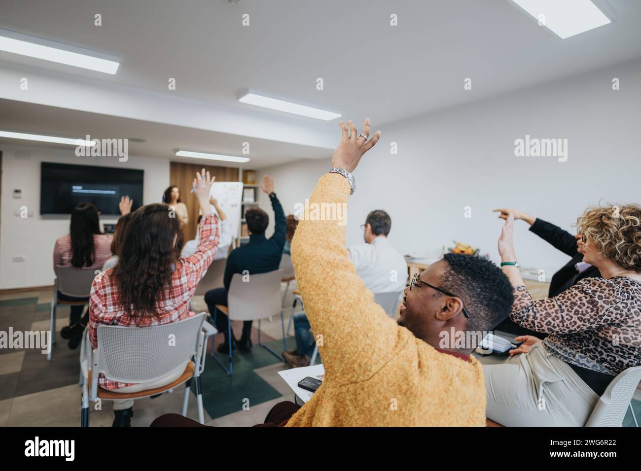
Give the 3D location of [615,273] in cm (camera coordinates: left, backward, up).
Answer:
(-125, -147, -16)

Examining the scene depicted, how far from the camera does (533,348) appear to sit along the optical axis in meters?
1.68

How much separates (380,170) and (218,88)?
280 cm

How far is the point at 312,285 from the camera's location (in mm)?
687

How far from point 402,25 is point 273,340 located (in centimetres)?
322

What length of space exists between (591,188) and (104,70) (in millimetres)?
4782

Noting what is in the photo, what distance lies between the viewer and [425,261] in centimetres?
438

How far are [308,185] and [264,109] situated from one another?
263 cm

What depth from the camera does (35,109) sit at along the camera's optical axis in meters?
3.70

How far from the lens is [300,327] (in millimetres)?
3260

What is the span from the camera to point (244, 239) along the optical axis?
29.2 ft

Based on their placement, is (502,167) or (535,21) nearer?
(535,21)

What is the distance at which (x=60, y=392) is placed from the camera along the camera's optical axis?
266 cm

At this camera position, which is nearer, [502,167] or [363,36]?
[363,36]

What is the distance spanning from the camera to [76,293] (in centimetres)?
327

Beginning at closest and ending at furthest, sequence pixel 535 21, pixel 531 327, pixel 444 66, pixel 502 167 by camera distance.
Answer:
pixel 531 327 → pixel 535 21 → pixel 444 66 → pixel 502 167

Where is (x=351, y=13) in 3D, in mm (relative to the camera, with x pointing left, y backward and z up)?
(-212, -2357, 1510)

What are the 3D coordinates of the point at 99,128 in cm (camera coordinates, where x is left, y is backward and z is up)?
(286, -451, 139)

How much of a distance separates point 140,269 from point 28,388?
76.5 inches

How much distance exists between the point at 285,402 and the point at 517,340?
154 centimetres

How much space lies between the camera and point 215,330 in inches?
83.4

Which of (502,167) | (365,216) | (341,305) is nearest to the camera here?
(341,305)

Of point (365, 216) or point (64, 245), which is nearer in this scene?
point (64, 245)
